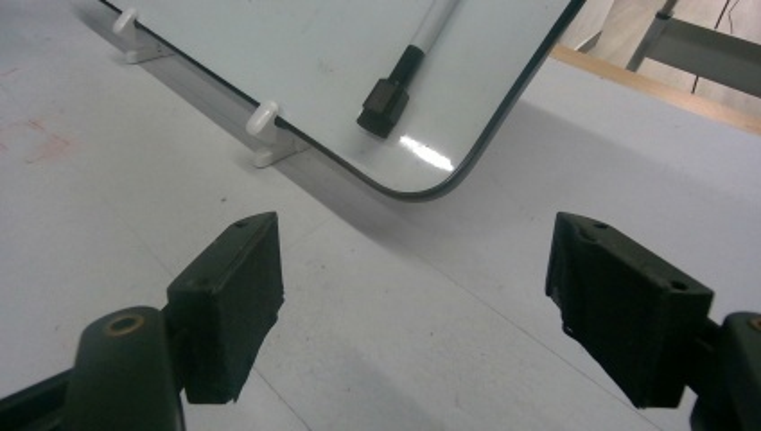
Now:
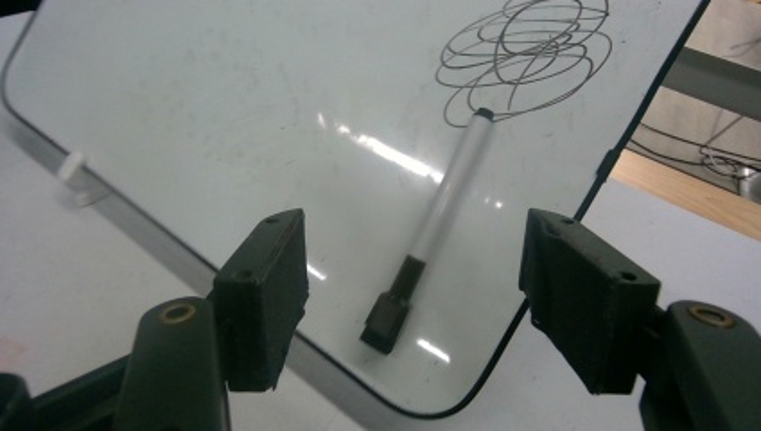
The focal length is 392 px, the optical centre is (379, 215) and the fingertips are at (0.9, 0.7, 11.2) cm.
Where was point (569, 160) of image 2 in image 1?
out of view
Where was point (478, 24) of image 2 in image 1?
out of view
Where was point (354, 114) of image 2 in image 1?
out of view
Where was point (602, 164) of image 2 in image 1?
out of view
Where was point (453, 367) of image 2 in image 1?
[442, 149]
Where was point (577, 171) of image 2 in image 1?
out of view
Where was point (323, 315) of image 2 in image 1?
[328, 116]
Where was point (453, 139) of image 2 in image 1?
out of view
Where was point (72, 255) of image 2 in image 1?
[118, 93]
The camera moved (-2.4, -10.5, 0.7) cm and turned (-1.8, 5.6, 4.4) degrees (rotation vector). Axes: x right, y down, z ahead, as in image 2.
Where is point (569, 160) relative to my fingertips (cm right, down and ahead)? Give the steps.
In image 1: out of view, so can't triangulate
Depth by eye ≈ 17.2 cm
Right of the camera = (x - centre x) * depth / focal length = (569 - 379) * 17.2 / 392 = 8.3 cm
Down from the camera = (y - centre y) * depth / focal length = (160 - 215) * 17.2 / 392 = -2.4 cm
From the fingertips = (right, down, depth) - fingertips = (8.3, -2.4, 17.2) - (0.9, 0.7, 11.2) = (7.4, -3.1, 6.0) cm
Between the fingers? no
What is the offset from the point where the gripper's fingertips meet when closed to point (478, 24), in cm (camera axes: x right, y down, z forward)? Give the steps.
In image 1: out of view, so can't triangulate
Depth by eye ≈ 19.4 cm
Right of the camera = (x - centre x) * depth / focal length = (478 - 379) * 19.4 / 392 = 4.9 cm
Down from the camera = (y - centre y) * depth / focal length = (24 - 215) * 19.4 / 392 = -9.5 cm
From the fingertips = (right, down, depth) - fingertips = (4.9, -9.5, 19.4) - (0.9, 0.7, 11.2) = (4.0, -10.2, 8.2) cm
Between the fingers? no
